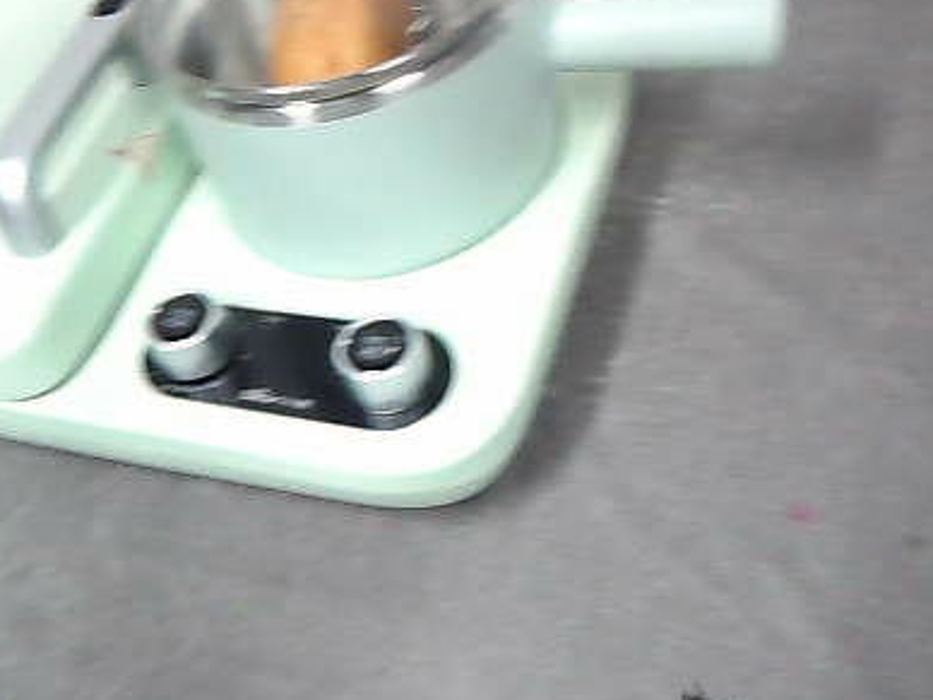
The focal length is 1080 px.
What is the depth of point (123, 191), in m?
0.469
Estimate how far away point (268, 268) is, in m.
0.461
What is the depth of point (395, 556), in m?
0.430
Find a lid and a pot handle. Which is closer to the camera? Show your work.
Lid: at (284, 13), depth ≈ 41.9 cm
Pot handle: at (727, 20), depth ≈ 37.9 cm
Comparison: 37.9 < 41.9
Closer: pot handle
